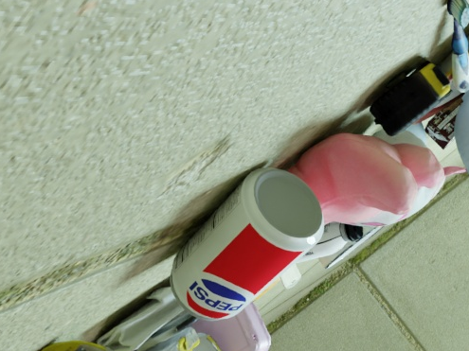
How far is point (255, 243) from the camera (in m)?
0.632
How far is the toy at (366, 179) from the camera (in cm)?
75.9
